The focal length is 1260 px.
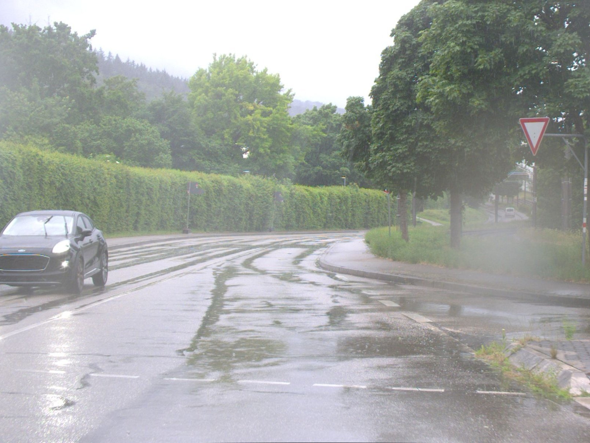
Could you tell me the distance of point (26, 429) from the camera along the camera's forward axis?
28.5 feet

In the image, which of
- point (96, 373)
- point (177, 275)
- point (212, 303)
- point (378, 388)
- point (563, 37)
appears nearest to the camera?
point (378, 388)

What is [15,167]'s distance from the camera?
160 ft

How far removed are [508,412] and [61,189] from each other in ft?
159

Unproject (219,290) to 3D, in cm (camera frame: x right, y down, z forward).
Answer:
(-140, 128, 2356)

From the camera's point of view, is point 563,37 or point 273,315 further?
point 563,37

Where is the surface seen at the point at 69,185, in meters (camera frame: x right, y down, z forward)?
(-10.29, -1.64, 57.89)

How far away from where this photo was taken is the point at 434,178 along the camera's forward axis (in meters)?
37.0

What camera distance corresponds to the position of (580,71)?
26003mm

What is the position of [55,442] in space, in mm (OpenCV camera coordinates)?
(-1578, 1440, 8339)

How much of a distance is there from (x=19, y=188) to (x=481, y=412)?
40.9 metres

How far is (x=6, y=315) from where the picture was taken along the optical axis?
59.8 feet

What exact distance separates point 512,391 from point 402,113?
82.8ft

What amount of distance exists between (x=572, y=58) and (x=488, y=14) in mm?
2120

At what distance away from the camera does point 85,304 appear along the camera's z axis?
19430mm

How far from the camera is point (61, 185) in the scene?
56.5 m

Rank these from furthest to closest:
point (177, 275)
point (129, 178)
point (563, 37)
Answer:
point (129, 178) → point (177, 275) → point (563, 37)

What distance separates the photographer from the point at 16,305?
63.7 feet

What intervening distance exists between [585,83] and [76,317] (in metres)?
12.3

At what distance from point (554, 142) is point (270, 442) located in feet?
56.8

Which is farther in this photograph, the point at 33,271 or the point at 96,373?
the point at 33,271

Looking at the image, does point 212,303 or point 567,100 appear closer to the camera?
point 212,303

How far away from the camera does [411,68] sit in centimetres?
3746
